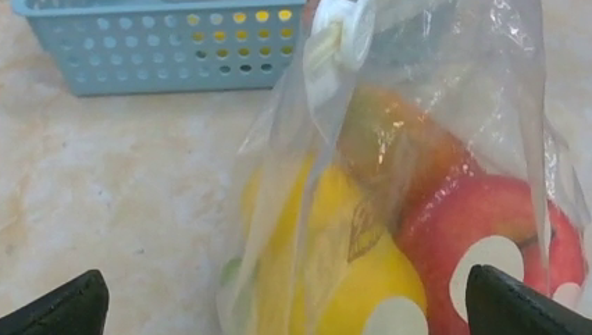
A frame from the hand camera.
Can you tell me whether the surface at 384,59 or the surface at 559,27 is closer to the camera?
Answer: The surface at 384,59.
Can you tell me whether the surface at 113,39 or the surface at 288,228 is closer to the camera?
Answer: The surface at 288,228.
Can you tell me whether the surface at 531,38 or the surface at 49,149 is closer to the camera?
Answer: The surface at 531,38.
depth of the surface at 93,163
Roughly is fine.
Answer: Roughly 41 centimeters.
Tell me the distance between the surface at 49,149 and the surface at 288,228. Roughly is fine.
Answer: roughly 29 centimeters
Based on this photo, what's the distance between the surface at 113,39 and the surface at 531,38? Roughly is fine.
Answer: Looks like 29 centimeters.
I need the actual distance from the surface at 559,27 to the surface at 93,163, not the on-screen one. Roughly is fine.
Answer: About 38 centimeters.
